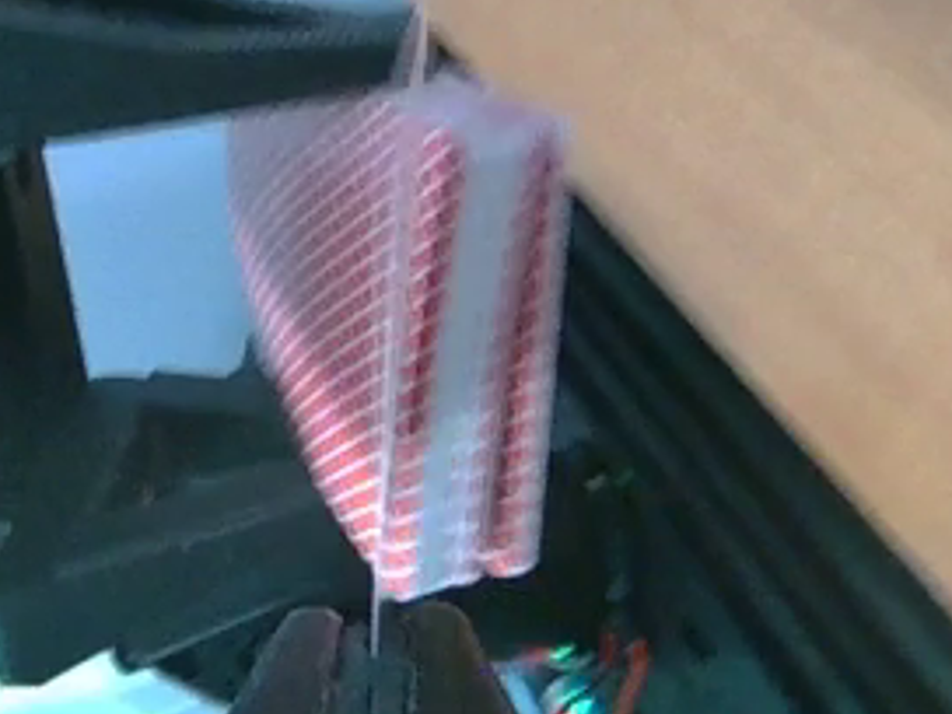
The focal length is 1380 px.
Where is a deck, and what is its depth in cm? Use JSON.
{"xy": [404, 341], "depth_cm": 18.1}
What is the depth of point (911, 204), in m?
0.33
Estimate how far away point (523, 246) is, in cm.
17.0
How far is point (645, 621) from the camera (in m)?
0.40
